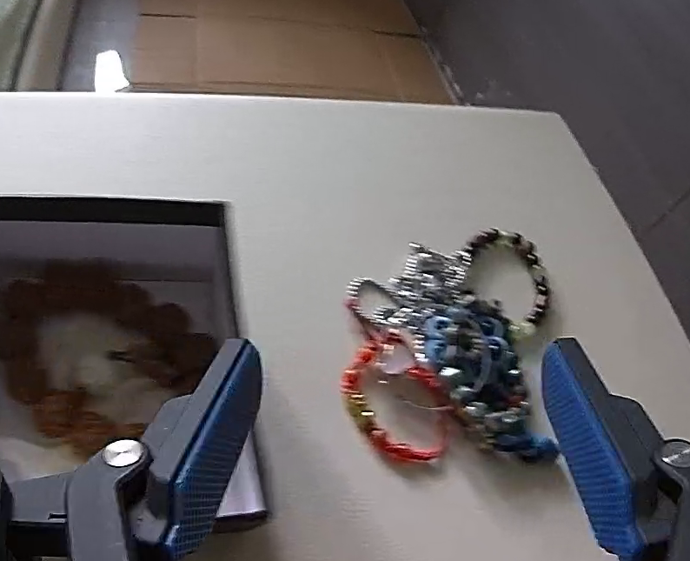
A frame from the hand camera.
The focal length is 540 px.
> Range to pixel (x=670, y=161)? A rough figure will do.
about 63 centimeters
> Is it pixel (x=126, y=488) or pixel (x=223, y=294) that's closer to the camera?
pixel (x=126, y=488)
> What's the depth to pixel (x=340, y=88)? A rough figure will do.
about 102 centimeters
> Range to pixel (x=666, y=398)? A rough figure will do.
about 27 centimeters
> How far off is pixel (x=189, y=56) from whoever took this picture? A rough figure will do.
about 95 centimeters
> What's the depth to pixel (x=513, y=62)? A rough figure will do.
about 92 centimeters
